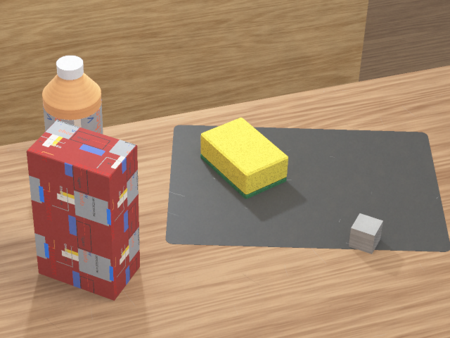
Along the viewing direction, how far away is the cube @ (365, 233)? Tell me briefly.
Roughly 1.26 m.
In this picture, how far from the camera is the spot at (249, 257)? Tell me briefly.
Somewhere near 1.27 m.
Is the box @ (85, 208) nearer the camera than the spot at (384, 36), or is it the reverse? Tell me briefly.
The box @ (85, 208), by the look of it.
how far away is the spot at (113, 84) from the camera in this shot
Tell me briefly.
The camera is 1.78 m from the spot at (113, 84).
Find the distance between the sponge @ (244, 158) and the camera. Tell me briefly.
Approximately 1.34 m.
